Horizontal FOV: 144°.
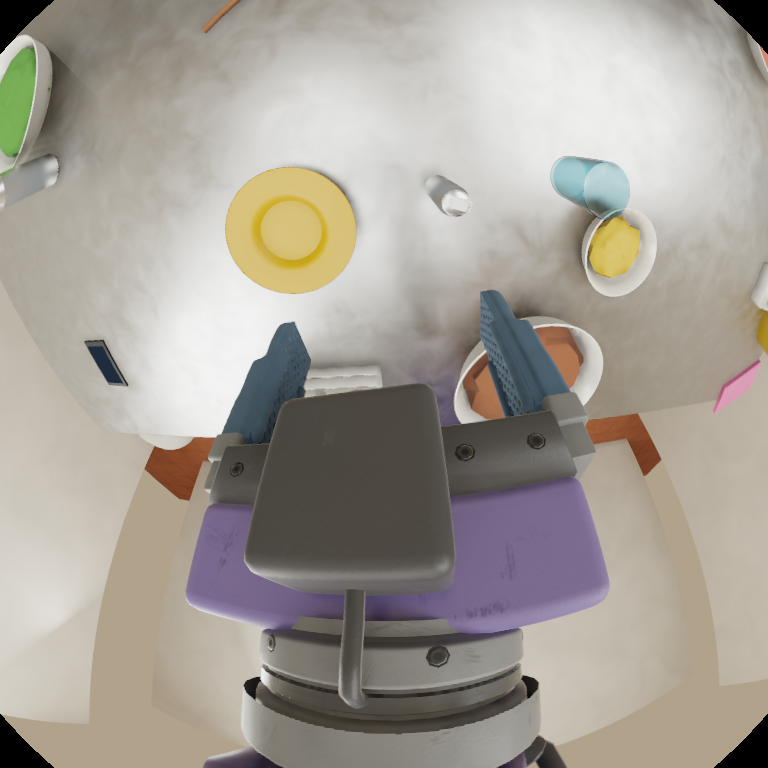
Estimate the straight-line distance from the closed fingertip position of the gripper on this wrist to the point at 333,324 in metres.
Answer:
0.387

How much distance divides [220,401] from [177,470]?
3180 millimetres

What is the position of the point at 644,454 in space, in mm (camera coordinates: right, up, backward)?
(3228, -874, -2738)

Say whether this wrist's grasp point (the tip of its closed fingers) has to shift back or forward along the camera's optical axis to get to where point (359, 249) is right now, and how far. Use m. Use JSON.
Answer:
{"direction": "forward", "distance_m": 0.271}

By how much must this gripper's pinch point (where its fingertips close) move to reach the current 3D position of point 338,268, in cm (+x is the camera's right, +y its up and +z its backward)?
(-7.0, 14.2, -27.2)

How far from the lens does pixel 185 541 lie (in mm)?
2064

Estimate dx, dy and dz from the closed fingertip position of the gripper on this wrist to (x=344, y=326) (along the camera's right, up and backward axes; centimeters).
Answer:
(-7.2, 7.1, -37.2)

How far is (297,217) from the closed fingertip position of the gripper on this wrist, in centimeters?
33.5

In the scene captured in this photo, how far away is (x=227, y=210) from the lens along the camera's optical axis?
1.207ft

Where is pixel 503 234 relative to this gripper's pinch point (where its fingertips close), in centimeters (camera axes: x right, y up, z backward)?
(17.9, 19.7, -24.5)

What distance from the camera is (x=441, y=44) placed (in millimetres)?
204

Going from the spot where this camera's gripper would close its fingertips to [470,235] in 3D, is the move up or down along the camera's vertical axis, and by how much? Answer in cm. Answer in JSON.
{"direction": "up", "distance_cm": 19.2}

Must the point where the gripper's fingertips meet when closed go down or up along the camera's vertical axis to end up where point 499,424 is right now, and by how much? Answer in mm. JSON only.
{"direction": "down", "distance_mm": 40}

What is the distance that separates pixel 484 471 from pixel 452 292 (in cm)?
45.6

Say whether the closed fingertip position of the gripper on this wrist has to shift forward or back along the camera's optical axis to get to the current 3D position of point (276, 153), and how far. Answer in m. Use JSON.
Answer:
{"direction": "forward", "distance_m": 0.160}

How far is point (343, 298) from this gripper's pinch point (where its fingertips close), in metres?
0.357

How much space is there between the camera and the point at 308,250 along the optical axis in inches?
16.57

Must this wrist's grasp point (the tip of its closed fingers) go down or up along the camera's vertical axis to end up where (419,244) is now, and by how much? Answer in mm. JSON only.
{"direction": "up", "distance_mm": 178}

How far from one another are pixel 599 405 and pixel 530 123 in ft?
2.279

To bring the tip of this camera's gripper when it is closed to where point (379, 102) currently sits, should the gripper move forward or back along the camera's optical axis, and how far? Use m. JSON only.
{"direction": "forward", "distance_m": 0.116}
